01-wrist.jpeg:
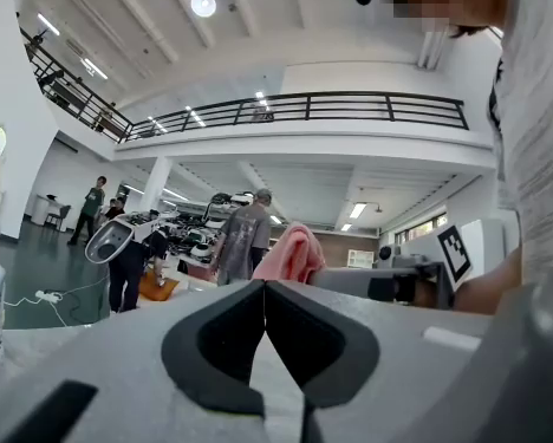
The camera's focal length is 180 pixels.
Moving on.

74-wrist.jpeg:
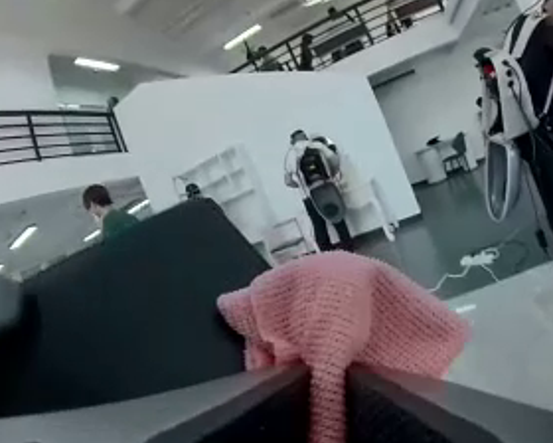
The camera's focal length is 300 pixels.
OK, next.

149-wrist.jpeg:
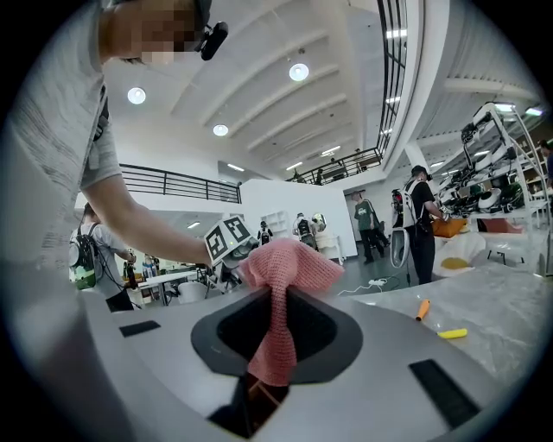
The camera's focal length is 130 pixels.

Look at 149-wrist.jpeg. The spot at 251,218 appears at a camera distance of 5.11 meters.
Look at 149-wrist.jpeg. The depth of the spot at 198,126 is 4.31 meters.
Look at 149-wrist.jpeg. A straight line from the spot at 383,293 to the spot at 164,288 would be 2.43 meters long.
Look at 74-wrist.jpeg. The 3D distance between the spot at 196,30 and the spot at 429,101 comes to 6.06 meters.
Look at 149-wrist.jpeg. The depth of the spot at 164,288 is 1.41 meters.
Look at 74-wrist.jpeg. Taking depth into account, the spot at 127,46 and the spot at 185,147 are 3.42 meters apart.
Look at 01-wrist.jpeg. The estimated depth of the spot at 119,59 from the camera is 3.24 meters.
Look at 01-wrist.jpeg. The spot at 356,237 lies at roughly 6.21 meters from the camera.
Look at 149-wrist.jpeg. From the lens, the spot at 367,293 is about 1.53 meters away.
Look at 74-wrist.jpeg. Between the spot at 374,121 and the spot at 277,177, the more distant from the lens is the spot at 277,177.
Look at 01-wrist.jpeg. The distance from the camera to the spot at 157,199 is 2.88 meters.
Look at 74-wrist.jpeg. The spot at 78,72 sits 5.31 meters from the camera.
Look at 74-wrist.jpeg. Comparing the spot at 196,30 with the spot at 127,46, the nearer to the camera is the spot at 127,46.
